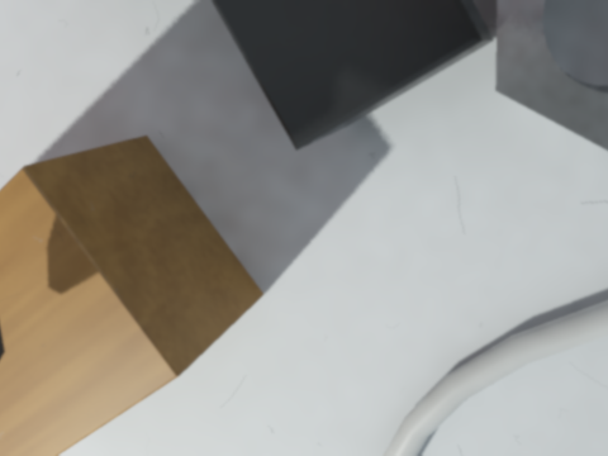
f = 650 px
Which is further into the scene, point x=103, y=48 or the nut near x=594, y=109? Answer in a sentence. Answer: Between point x=103, y=48 and the nut near x=594, y=109, the one lying at greater depth is point x=103, y=48.
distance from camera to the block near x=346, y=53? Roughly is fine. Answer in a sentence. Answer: The camera's distance to the block near x=346, y=53 comes out to 10 cm.
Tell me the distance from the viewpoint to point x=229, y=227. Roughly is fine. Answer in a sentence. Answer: Relative to the camera, point x=229, y=227 sits at a depth of 15 cm.
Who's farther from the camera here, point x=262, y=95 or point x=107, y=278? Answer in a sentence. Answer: Between point x=107, y=278 and point x=262, y=95, the one that lies farther from the camera is point x=262, y=95.
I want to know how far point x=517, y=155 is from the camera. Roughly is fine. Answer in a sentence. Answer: In camera coordinates, point x=517, y=155 has a depth of 13 cm.
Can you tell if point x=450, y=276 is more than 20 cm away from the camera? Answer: No.
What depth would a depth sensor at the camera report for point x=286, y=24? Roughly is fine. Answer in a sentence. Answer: The z-distance from the camera to point x=286, y=24 is 10 cm.
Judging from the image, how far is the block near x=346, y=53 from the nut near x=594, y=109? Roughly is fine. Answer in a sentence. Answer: The nut near x=594, y=109 lies at a distance from the block near x=346, y=53 of about 4 cm.
